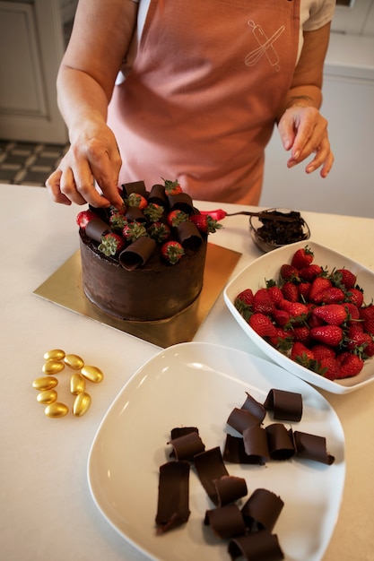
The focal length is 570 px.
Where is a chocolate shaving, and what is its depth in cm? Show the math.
Location: (173, 496)
Edge pixels: (167, 530), (177, 461)
Apparent size = √((177 - 167)² + (530 - 461)²) = 70 px
Physical size ≈ 6.7 cm
Distance from the camera = focal length · physical size / apparent size = 570 · 6.7 / 70 = 54.6 cm
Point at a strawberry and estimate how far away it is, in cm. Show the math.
Location: (331, 314)
Edge pixels: (311, 311), (346, 315)
Apparent size = √((346 - 311)² + (315 - 311)²) = 35 px
Physical size ≈ 4.2 cm
Distance from the camera = focal length · physical size / apparent size = 570 · 4.2 / 35 = 68.4 cm
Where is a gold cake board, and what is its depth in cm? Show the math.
Location: (145, 330)
Edge pixels: (36, 294), (219, 294)
Apparent size = 219 - 36 = 183 px
Physical size ≈ 24.0 cm
Distance from the camera = focal length · physical size / apparent size = 570 · 24.0 / 183 = 74.8 cm
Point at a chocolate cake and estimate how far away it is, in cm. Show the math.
Location: (143, 253)
Edge pixels: (115, 317), (176, 183)
Apparent size = √((176 - 115)² + (317 - 183)²) = 147 px
Physical size ≈ 18.1 cm
Distance from the camera = focal length · physical size / apparent size = 570 · 18.1 / 147 = 70.2 cm
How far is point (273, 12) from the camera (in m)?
0.83
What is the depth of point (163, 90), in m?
0.88
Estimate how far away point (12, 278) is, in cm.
76.4
